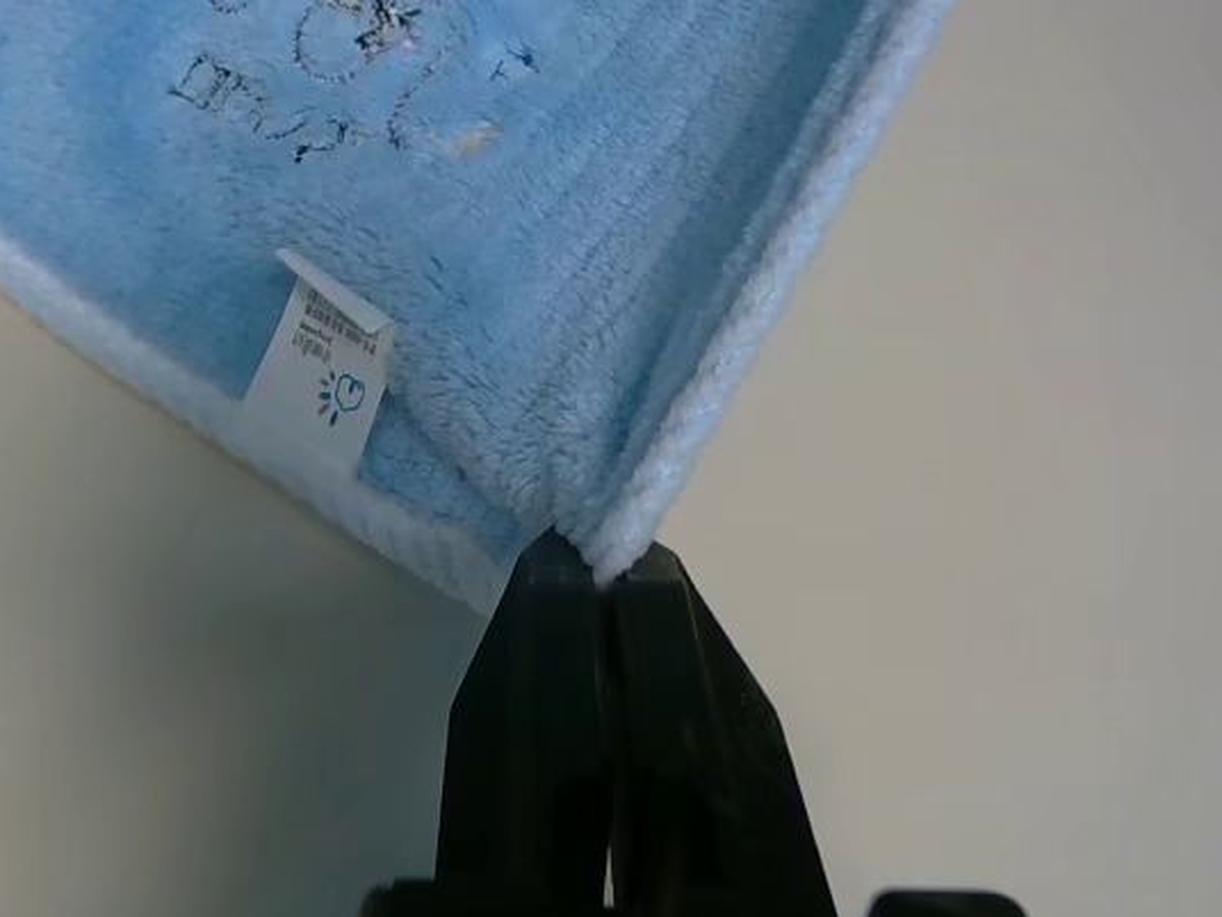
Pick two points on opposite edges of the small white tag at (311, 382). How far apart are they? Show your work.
Physical size: about 2.5 cm
Endpoints: (292, 441), (343, 287)
Size in pixels = sqrt((343 - 292)^2 + (441 - 287)^2) = 162 px
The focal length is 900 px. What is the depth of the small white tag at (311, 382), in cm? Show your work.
Distance = focal length * physical size / size in pixels = 900 * 2.5 / 162 = 13.9 cm
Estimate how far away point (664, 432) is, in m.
0.11
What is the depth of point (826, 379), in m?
0.17
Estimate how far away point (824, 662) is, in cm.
16.8
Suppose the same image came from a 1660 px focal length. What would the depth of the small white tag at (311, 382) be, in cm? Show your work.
Distance = focal length * physical size / size in pixels = 1660 * 2.5 / 162 = 25.6 cm
